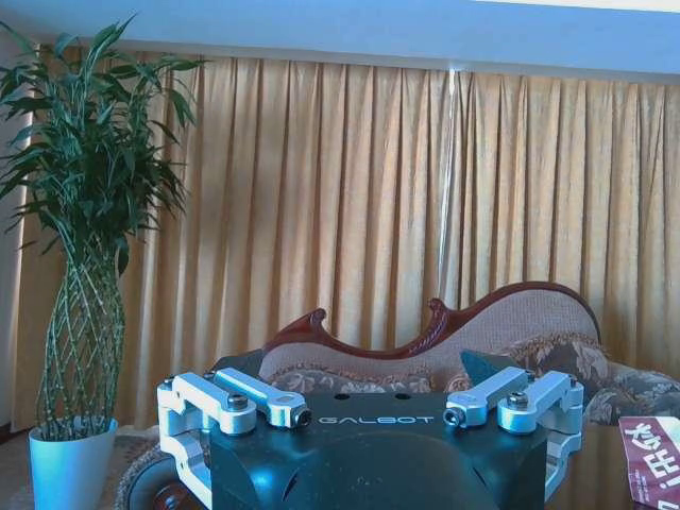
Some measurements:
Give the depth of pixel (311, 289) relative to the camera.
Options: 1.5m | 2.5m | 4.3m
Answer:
2.5m
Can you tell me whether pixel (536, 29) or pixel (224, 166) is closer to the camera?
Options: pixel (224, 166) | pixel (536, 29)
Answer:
pixel (536, 29)
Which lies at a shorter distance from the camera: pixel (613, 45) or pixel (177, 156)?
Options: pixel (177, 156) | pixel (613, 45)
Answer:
pixel (613, 45)
